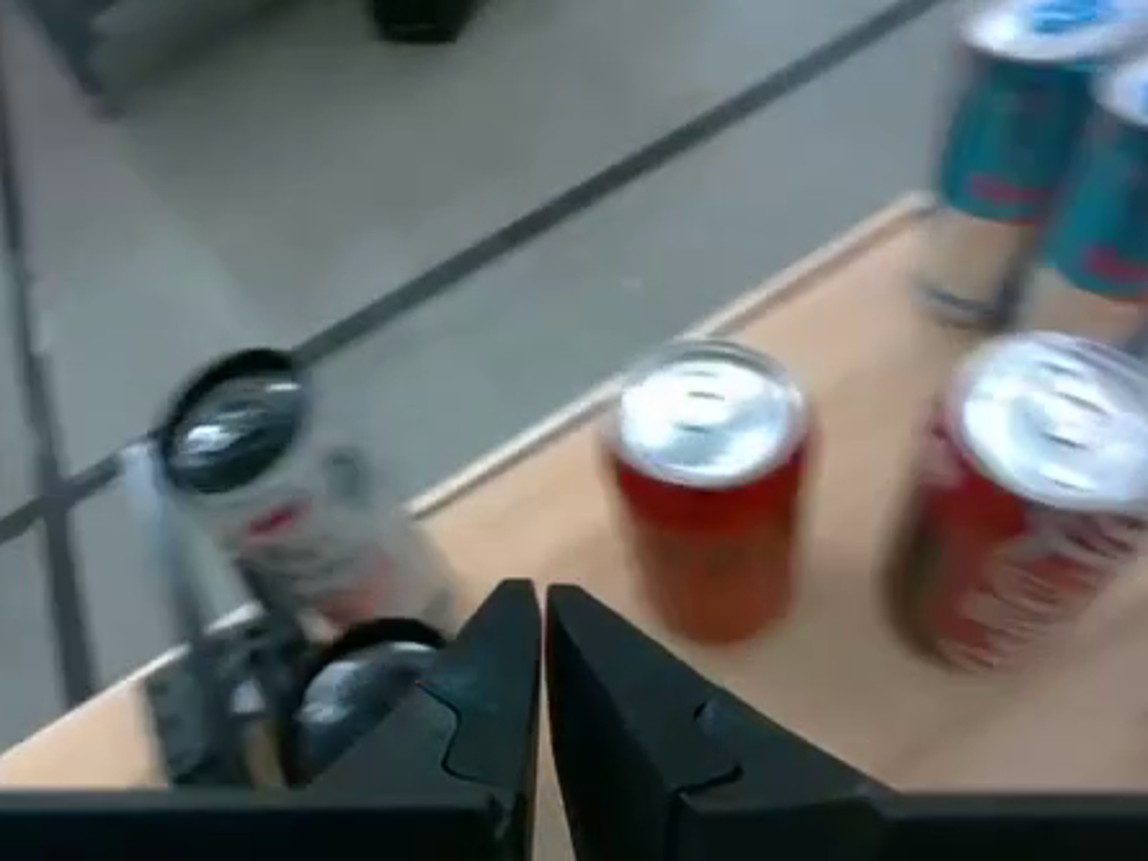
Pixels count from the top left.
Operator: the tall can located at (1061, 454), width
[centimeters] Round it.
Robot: 6
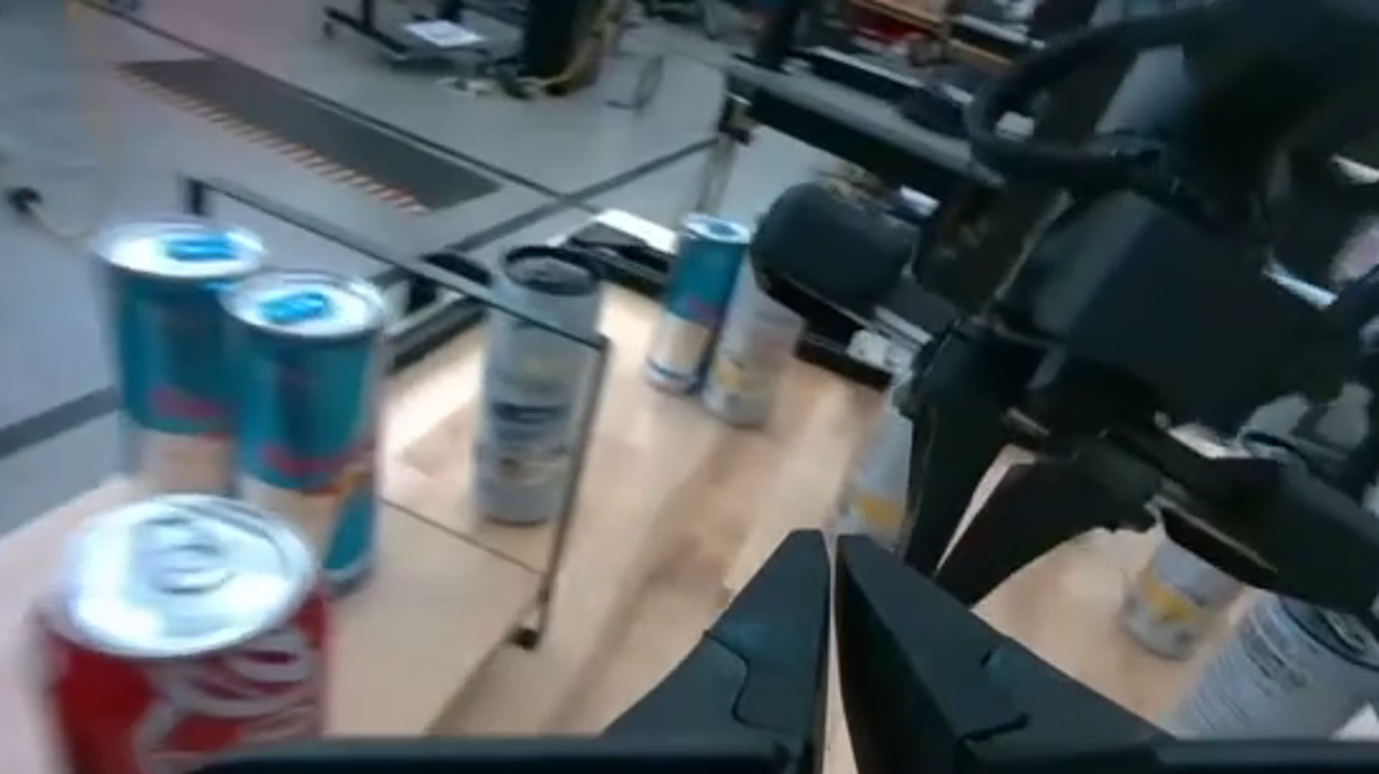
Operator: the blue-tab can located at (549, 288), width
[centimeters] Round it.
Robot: 5
